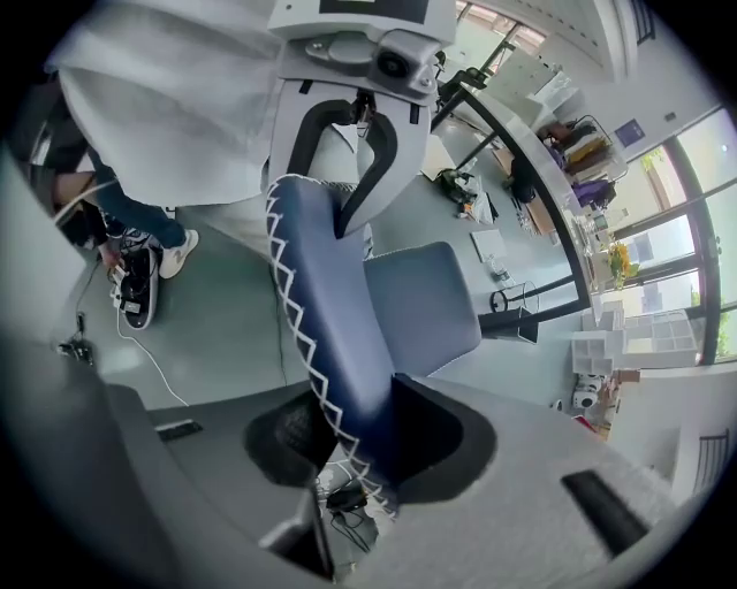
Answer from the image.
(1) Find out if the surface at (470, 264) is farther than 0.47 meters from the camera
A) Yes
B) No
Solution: A
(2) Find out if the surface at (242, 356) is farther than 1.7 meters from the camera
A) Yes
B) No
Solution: B
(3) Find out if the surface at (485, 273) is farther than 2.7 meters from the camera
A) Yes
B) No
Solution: B
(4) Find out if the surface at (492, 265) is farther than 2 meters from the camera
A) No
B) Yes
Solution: A
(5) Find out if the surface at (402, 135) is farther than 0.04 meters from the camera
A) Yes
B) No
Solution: A
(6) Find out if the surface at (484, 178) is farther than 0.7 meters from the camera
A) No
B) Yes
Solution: B
